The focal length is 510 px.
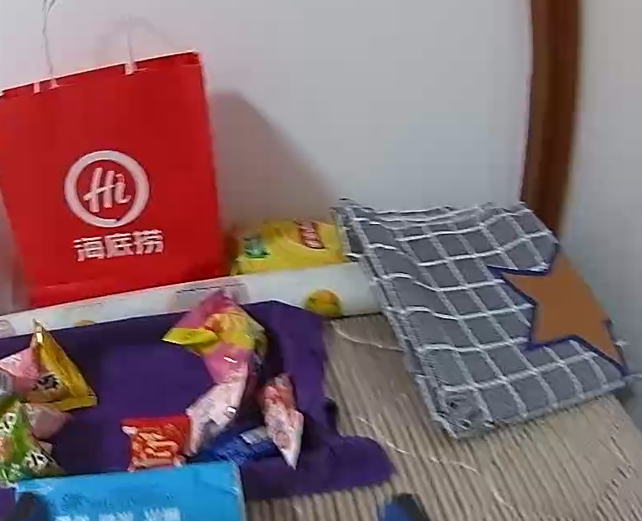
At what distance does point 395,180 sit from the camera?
691mm

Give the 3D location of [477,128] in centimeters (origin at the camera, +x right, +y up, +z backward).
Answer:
(22.7, 19.5, -68.3)

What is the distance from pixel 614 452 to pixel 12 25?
77.7 cm

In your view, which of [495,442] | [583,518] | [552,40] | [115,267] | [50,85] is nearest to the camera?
[583,518]

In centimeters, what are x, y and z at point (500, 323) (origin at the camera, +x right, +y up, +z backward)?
(18.8, -5.7, -49.9)

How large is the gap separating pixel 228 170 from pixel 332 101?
0.161 m

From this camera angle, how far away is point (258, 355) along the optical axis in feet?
1.445

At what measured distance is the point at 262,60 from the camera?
0.580 metres

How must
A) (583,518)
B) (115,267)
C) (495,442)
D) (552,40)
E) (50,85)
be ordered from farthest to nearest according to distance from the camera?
(552,40) > (115,267) > (50,85) > (495,442) > (583,518)

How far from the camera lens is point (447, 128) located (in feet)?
2.212

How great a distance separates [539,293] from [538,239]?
8.5 centimetres

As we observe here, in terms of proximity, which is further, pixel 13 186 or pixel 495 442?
pixel 13 186

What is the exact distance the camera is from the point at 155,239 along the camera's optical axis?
0.510 metres

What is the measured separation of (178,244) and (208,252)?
3.4 cm

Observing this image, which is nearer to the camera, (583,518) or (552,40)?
(583,518)

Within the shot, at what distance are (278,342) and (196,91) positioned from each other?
249 mm

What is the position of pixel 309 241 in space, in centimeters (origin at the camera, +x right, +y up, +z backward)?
(-1.4, 2.3, -61.1)

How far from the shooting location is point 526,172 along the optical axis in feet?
2.357

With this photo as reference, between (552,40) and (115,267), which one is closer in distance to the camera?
(115,267)

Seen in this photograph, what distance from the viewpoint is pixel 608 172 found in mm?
588

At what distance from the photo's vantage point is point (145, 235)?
506 mm

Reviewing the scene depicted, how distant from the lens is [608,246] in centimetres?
60.9

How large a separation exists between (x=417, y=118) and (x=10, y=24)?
522 millimetres
